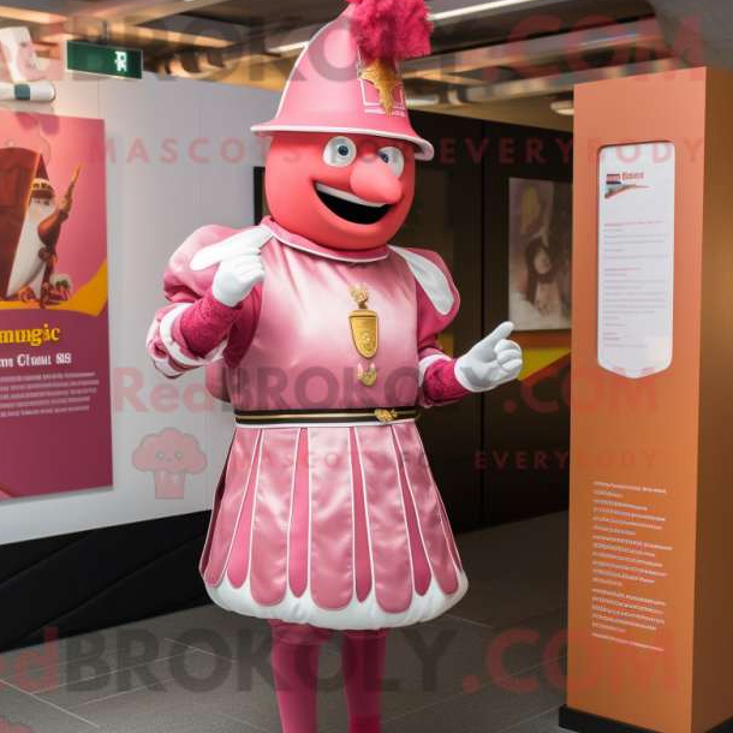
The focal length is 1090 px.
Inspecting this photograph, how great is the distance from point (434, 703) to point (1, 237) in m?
2.16

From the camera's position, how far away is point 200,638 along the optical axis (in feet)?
13.0

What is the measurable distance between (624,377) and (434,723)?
3.78 ft

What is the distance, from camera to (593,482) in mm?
2990

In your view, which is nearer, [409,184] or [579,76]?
[409,184]

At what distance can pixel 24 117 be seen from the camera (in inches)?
151

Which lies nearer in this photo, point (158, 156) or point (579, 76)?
point (158, 156)

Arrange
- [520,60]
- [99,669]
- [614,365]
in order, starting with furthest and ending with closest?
[520,60] > [99,669] > [614,365]

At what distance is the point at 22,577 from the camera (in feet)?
12.7

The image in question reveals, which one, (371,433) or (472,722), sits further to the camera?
(472,722)

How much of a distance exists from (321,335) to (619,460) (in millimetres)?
1018

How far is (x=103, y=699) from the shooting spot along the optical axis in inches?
131

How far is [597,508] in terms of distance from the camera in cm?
299

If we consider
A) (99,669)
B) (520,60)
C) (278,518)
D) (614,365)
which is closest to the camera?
(278,518)

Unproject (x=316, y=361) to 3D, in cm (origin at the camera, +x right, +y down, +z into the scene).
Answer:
(-11, -1, 236)

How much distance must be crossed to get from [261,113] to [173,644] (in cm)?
215

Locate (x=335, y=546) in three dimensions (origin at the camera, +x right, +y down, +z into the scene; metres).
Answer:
(-0.07, 0.38, 2.31)

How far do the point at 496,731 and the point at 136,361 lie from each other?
78.4 inches

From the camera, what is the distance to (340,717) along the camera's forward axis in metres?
3.18

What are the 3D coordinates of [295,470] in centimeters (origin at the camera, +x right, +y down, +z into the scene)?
(-16, 23, 236)

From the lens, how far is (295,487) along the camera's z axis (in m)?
2.35

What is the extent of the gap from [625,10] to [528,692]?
5496mm

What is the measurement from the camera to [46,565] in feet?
12.9
